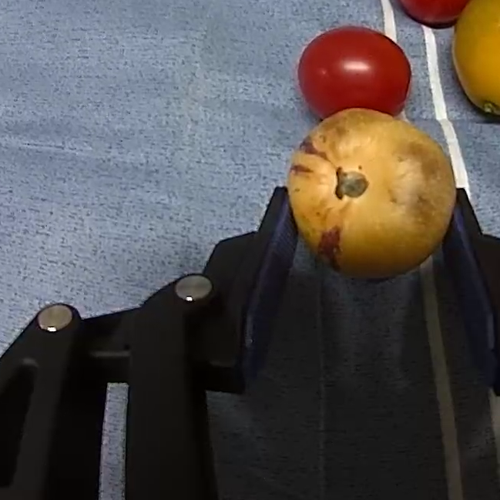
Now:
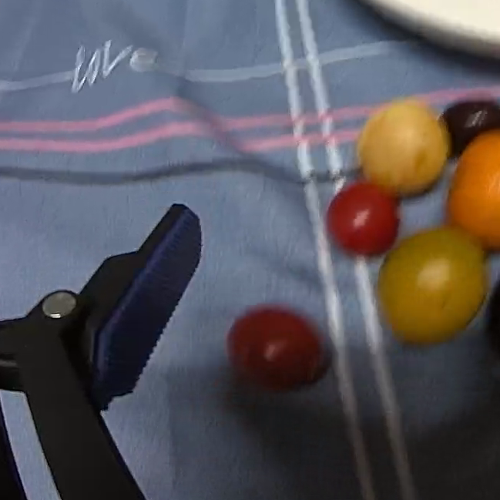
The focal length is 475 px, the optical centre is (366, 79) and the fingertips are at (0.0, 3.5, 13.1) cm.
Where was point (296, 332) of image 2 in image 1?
[382, 52]
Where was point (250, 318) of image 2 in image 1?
[326, 38]
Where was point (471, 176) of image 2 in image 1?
out of view
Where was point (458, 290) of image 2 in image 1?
out of view
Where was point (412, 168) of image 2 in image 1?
out of view
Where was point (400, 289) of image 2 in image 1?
[480, 37]
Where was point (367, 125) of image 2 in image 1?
out of view
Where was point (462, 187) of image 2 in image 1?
out of view
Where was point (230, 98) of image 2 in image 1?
out of view
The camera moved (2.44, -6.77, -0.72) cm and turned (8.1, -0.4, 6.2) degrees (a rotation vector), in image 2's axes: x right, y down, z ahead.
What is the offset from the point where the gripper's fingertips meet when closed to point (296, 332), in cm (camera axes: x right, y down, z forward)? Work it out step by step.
In image 1: (382, 52)
Lens distortion: too large to triangulate
Depth by eye ≈ 13.6 cm
Right of the camera ≈ -2.3 cm
Down from the camera ≈ 8.1 cm
From the fingertips = (right, down, depth) − fingertips = (-2.3, 8.1, 13.6) − (0.0, 3.5, 13.1) = (-2.3, 4.6, 0.5) cm
Between the fingers? no
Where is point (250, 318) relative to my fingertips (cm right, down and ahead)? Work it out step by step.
In image 1: (326, 38)
Lens distortion: too large to triangulate
Depth by eye ≈ 13.8 cm
Right of the camera ≈ -3.8 cm
Down from the camera ≈ 7.8 cm
From the fingertips = (right, down, depth) − fingertips = (-3.8, 7.8, 13.8) − (0.0, 3.5, 13.1) = (-3.8, 4.3, 0.7) cm
Between the fingers? no
